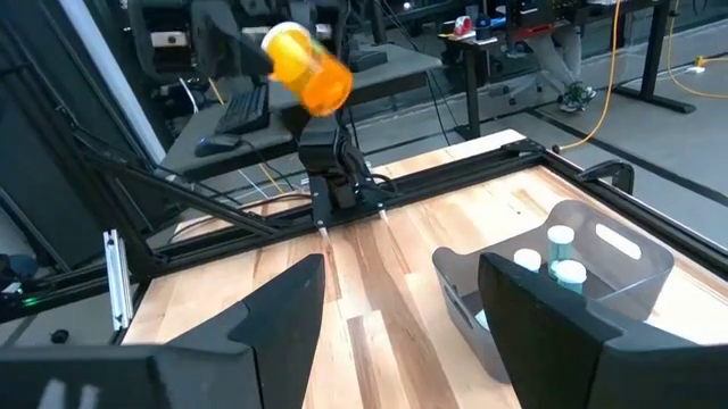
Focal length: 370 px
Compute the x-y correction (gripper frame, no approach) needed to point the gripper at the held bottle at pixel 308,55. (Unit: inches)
2.2 inches to the left, 2.5 inches up.
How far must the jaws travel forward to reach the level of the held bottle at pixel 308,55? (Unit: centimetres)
About 18.5 centimetres.
